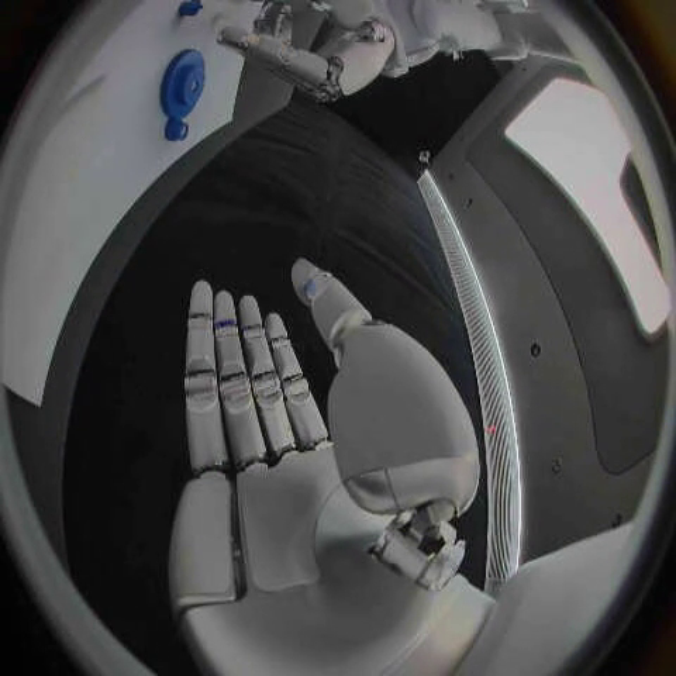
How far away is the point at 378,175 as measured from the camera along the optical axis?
1630 mm

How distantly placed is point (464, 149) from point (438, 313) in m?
2.024

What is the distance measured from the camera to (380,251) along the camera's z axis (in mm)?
1120

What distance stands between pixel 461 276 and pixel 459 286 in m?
0.088

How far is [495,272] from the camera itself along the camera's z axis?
4.124ft

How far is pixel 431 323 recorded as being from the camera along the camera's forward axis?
1.166 m

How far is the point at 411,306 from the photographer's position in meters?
1.096

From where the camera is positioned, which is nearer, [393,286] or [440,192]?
[393,286]

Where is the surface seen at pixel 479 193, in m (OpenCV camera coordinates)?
(1.562, -1.225, 1.435)

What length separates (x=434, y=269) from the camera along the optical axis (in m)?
1.536

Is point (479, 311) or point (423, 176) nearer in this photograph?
point (479, 311)

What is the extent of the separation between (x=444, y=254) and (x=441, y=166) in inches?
48.40

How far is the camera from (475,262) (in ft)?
4.871

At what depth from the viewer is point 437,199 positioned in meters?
2.120

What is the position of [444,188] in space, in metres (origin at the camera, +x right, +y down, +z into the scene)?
(1.502, -1.611, 1.992)

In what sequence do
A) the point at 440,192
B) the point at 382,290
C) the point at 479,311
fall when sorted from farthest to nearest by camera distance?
1. the point at 440,192
2. the point at 479,311
3. the point at 382,290

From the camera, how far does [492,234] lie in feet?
4.248

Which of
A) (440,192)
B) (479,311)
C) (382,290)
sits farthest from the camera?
(440,192)

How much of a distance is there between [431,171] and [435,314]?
233.2cm

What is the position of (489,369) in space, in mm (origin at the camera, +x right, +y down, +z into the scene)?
(1230, 203, 1181)

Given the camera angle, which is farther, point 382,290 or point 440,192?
point 440,192

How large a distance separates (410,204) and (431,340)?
1.446 meters

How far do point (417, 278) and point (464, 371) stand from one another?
0.657 metres
